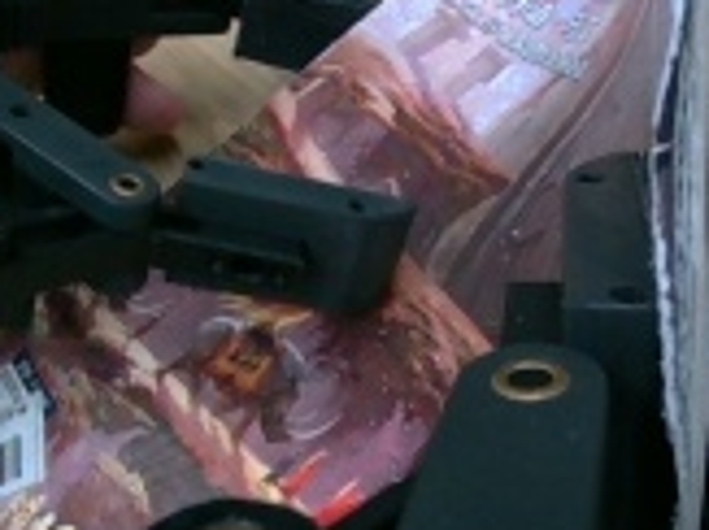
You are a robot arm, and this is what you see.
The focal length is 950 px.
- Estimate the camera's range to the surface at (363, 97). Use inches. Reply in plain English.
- 8.0 inches, roughly.
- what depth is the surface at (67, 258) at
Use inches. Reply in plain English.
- It's 6.4 inches away.
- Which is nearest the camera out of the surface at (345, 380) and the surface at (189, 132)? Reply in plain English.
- The surface at (345, 380) is nearer.
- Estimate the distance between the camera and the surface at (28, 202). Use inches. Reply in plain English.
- Maybe 6.5 inches.
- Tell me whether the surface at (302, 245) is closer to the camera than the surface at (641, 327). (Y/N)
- N
